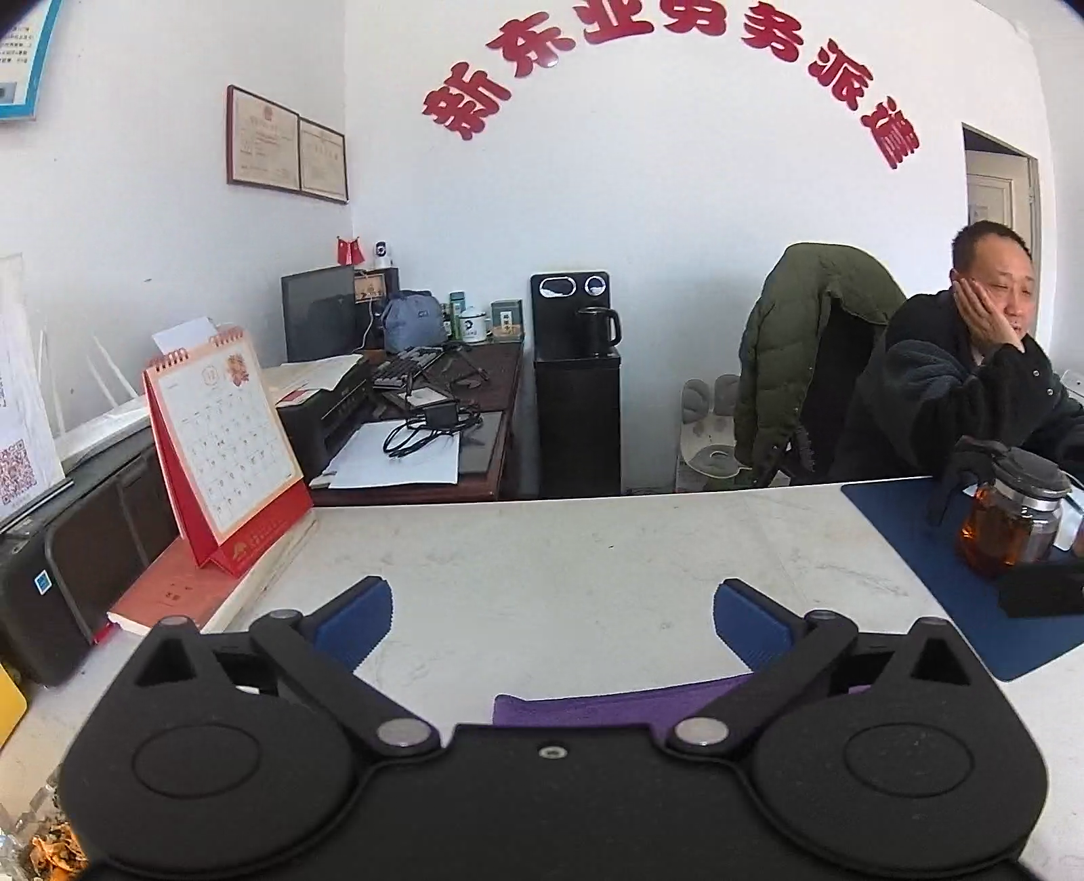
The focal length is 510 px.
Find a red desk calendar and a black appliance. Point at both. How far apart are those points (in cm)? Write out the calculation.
Red desk calendar: pixel (231, 472), depth ≈ 49.0 cm
Black appliance: pixel (577, 362), depth ≈ 176.8 cm
Gap in the image plane ≈ 57.6 cm
Depth gap = 176.8 - 49.0 = 127.8 cm
Distance = √(gap in the image plane² + depth gap²) = √(57.6² + 127.8²) = 140.2 cm
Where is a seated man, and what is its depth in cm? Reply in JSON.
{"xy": [957, 365], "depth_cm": 65.2}
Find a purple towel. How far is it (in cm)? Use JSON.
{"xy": [660, 707], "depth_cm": 34.9}
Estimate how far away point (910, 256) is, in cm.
182.7
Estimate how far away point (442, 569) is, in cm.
54.2
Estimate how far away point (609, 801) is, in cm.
4.7
